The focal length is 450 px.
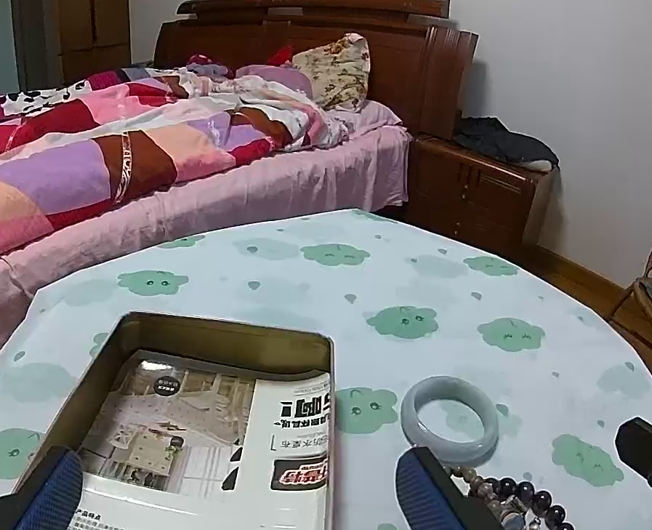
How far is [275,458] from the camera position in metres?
0.249

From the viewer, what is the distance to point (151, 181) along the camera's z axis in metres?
0.969

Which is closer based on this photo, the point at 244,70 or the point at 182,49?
the point at 244,70

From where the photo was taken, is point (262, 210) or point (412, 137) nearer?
point (262, 210)

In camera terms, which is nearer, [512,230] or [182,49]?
[512,230]

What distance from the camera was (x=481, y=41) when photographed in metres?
1.704

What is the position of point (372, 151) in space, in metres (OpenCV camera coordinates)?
(0.172, -0.399, 1.544)

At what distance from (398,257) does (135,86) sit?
123.7 cm

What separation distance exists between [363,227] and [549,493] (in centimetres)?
36.1

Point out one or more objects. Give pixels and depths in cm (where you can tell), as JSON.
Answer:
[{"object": "patchwork quilt", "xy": [88, 178], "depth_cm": 84.7}, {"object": "open pink tin", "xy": [226, 327], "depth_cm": 29.7}, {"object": "round table", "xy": [306, 280], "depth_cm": 43.0}, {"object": "pale jade bangle", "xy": [451, 418]}, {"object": "wooden nightstand", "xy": [473, 185], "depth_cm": 160.2}]

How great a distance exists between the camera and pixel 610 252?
5.475 feet

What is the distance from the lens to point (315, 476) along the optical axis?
0.240 metres

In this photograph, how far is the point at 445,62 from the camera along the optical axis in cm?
165.7

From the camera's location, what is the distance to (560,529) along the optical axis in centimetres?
21.3

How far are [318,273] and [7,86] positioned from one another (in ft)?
12.854

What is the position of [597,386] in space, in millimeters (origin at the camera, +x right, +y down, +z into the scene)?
(247, 94, 335)

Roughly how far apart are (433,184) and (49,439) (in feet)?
5.500

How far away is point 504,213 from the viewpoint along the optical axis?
1.559 meters
